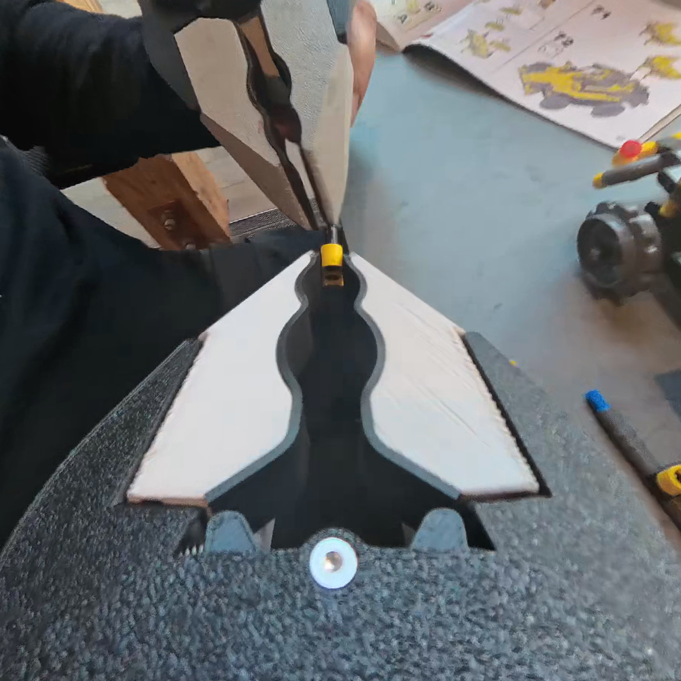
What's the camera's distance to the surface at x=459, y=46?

Around 26.2 cm

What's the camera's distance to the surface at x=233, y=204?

Around 127.0 cm

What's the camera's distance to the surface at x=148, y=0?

Around 16.2 cm

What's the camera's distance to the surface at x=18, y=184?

Around 22.8 cm

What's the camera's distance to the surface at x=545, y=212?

Around 20.6 cm

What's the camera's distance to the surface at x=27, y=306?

Around 18.9 cm

